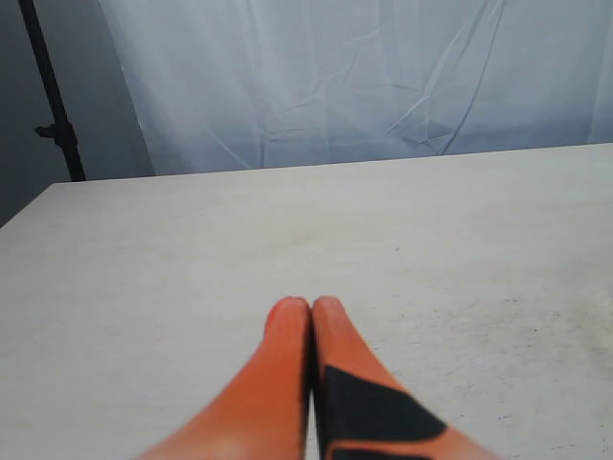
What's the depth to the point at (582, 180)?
about 55.6 cm
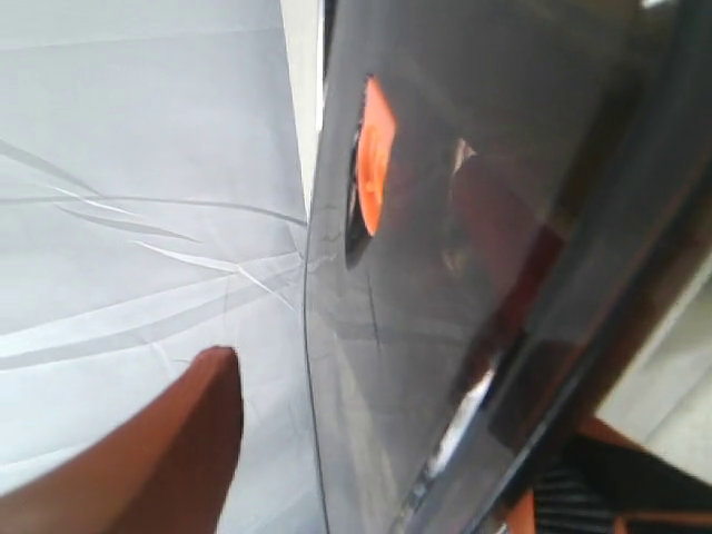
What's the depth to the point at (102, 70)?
about 48.3 cm
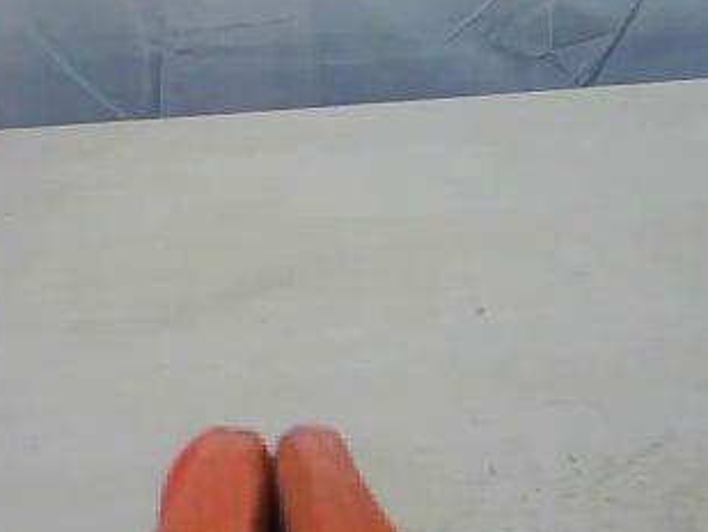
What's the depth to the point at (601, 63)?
about 71.3 cm
